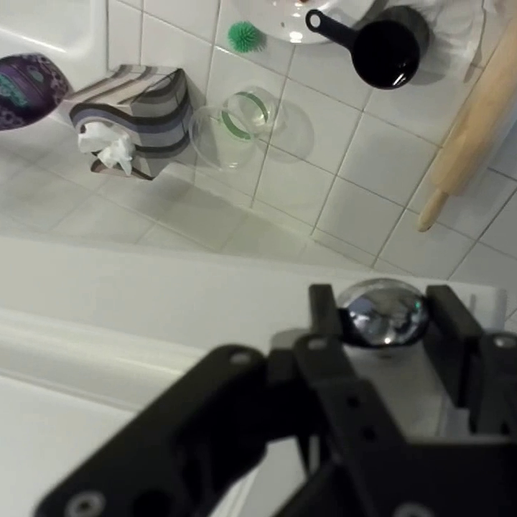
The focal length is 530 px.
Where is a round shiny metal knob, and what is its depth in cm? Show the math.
Position in the image: (384, 319)
Opposite edges: (380, 277), (386, 347)
Apparent span = sqrt((386 - 380)^2 + (347 - 277)^2) = 70 px
Real span ≈ 2.4 cm
Depth = focal length * real span / apparent span = 530 * 2.4 / 70 = 18.2 cm
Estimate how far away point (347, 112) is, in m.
0.712
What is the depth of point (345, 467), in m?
0.080
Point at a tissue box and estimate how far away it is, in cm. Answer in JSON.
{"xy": [148, 108], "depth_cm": 71.3}
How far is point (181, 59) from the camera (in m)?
0.759
